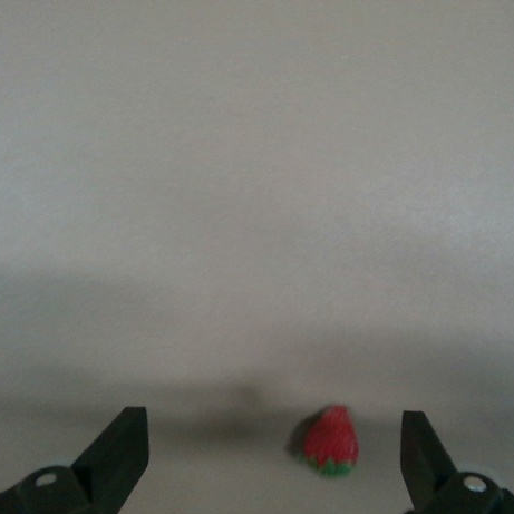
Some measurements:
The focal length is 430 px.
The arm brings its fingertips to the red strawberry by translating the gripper 2.4 centimetres to the right, 3.3 centimetres down and 5.9 centimetres forward.
